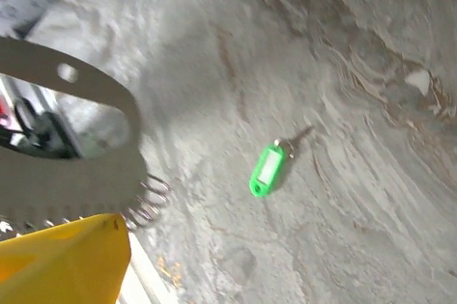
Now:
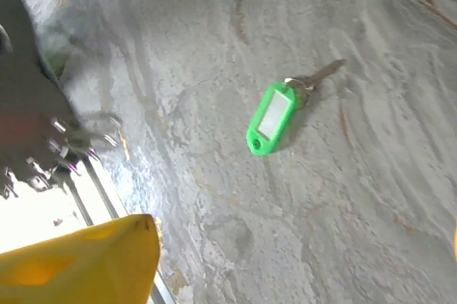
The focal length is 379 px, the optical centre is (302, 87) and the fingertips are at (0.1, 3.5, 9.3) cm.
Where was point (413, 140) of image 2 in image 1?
[360, 169]
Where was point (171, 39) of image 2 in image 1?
[192, 125]
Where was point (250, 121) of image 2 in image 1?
[252, 173]
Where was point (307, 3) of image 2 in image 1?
[288, 93]
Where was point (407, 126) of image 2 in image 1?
[355, 161]
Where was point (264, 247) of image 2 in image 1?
[264, 266]
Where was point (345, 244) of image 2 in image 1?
[323, 250]
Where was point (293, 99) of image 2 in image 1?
[282, 153]
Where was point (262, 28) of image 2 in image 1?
[259, 111]
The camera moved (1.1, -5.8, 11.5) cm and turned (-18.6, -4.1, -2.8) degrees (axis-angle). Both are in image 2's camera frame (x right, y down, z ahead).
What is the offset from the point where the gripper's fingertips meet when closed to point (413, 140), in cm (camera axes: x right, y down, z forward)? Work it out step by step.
Same point in image 1: (360, 169)
Lens distortion: small
With the camera's turn undone = (360, 169) rotated by (18.6, 4.1, 2.8) degrees = (386, 48)
Disparity in y = 48 - 140 = -92 px
Pixels from centre = 48 - 87 = -39 px
Depth = (focal length · move down - pixels from centre · move ahead) / disparity = (379 · (-5.8) - (-39) · 11.5) / (-92) = (-2198.2 - (-448.5)) / (-92) = -1749.7 / (-92) = 19.0 cm
Right of the camera = (x - centre x) · depth / focal length = (413 - 302) · 19.0 / 379 = 5.6 cm
Down from the camera = (y - centre y) · depth / focal length = (140 - 87) · 19.0 / 379 = 2.7 cm
Offset = (right, down, depth) - fingertips = (5.6, 2.7, 19.0) - (0.1, 3.5, 9.3) = (5.5, -0.8, 9.7) cm
Between the fingers? no
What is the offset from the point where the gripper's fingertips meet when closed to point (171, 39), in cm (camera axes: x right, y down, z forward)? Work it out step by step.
Same point in image 1: (192, 125)
Lens distortion: small
With the camera's turn undone = (192, 125) rotated by (18.6, 4.1, 2.8) degrees = (220, -4)
Disparity in x = 220 - 171 = 49 px
Pixels from centre = 220 - 302 = -82 px
Depth = (focal length · move right - pixels from centre · move ahead) / disparity = (379 · 1.1 - (-82) · 11.5) / 49 = (416.9 - (-943)) / 49 = 1359.9 / 49 = 27.8 cm
Right of the camera = (x - centre x) · depth / focal length = (171 - 302) · 27.8 / 379 = -9.6 cm
Down from the camera = (y - centre y) · depth / focal length = (39 - 87) · 27.8 / 379 = -3.5 cm
Offset = (right, down, depth) - fingertips = (-9.6, -3.5, 27.8) - (0.1, 3.5, 9.3) = (-9.7, -7.0, 18.5) cm
Between the fingers? no
